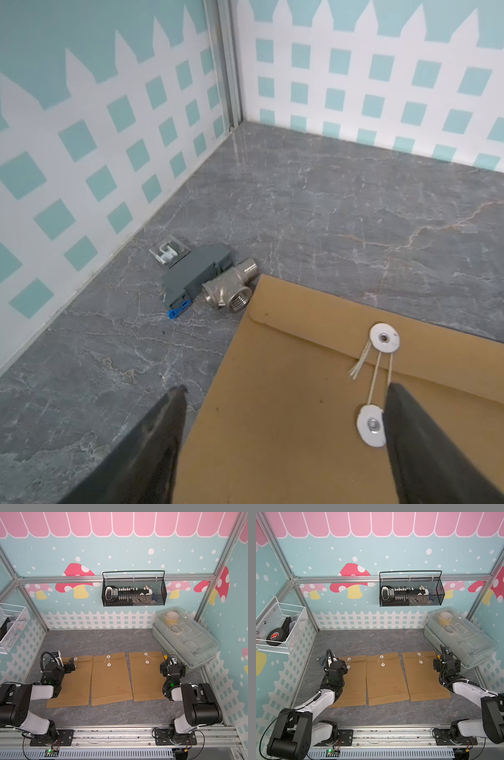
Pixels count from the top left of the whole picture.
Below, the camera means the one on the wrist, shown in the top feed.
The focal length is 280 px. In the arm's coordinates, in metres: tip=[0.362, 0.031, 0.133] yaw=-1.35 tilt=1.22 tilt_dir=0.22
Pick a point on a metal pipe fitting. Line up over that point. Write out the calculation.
Metal pipe fitting: at (228, 294)
Spot straight below the gripper: (285, 462)
Offset right in the image ≈ -0.047 m
Offset up in the image ≈ 0.108 m
Image right, in the arm's axes = (cos(yaw), sin(yaw)) = (cos(-1.35), sin(-1.35)) = (0.219, -0.976)
Image up, in the arm's axes = (-sin(yaw), cos(yaw)) = (0.976, 0.219)
Move = offset right · image right + offset up · image up = -0.047 · (0.219, -0.976) + 0.108 · (0.976, 0.219) = (0.095, 0.070) m
Target = tip + move = (0.362, 0.031) + (0.095, 0.070) = (0.457, 0.101) m
Length of the move = √(0.095² + 0.070²) = 0.118 m
Lined up before moving (within 0.02 m)? 0.118 ≥ 0.02, so no
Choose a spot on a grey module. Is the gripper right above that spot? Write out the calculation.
Grey module: at (194, 274)
Spot straight below the gripper: (285, 462)
Offset right in the image ≈ -0.081 m
Offset up in the image ≈ 0.128 m
Image right, in the arm's axes = (cos(yaw), sin(yaw)) = (cos(-1.35), sin(-1.35)) = (0.219, -0.976)
Image up, in the arm's axes = (-sin(yaw), cos(yaw)) = (0.976, 0.219)
Move = offset right · image right + offset up · image up = -0.081 · (0.219, -0.976) + 0.128 · (0.976, 0.219) = (0.107, 0.107) m
Target = tip + move = (0.362, 0.031) + (0.107, 0.107) = (0.469, 0.138) m
Length of the move = √(0.107² + 0.107²) = 0.151 m
Lined up (within 0.02 m)? 0.151 ≥ 0.02, so no
